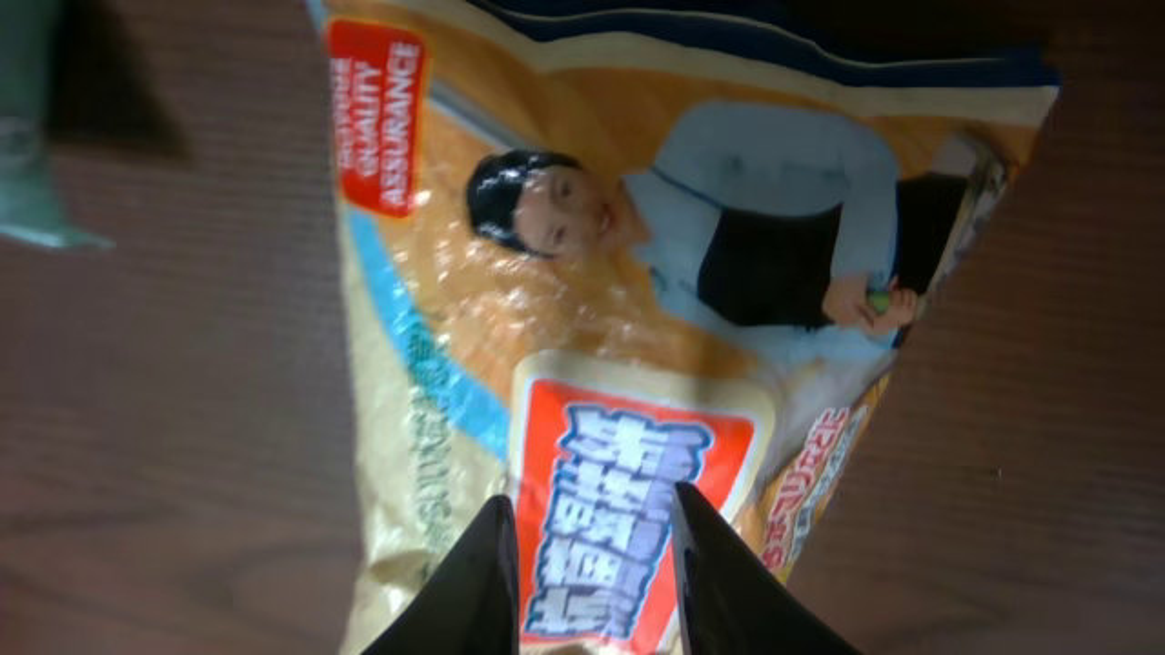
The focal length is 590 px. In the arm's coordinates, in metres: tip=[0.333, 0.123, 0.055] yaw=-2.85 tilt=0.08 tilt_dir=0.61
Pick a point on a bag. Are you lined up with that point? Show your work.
Bag: at (665, 201)
Going straight down, the gripper lands at: (586, 447)
Offset right in the image ~ 0.012 m
Offset up in the image ~ 0.048 m
Image right, in the arm's axes = (cos(yaw), sin(yaw)) = (cos(-2.85), sin(-2.85)) = (-0.958, -0.287)
Image up, in the arm's axes = (-sin(yaw), cos(yaw)) = (0.287, -0.958)
Move = offset right * image right + offset up * image up = 0.012 * (-0.958, -0.287) + 0.048 * (0.287, -0.958) = (0.002, -0.049) m
New position = tip + move = (0.333, 0.123) + (0.002, -0.049) = (0.335, 0.074) m
Length of the move = sqrt(0.002**2 + (-0.049)**2) = 0.049 m
Lined up (within 0.02 m)? 0.049 >= 0.02, so no
